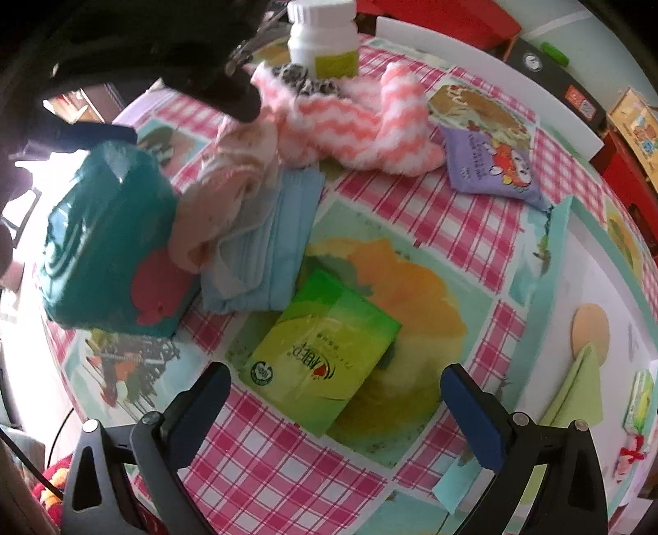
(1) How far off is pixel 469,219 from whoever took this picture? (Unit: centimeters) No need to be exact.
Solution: 14cm
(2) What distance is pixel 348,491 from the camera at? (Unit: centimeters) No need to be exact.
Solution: 10cm
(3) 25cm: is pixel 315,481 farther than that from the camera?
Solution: no
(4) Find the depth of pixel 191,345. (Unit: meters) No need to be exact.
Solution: 0.13m
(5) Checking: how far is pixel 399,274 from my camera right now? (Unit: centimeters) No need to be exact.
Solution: 13cm
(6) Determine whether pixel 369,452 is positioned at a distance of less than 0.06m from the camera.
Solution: no
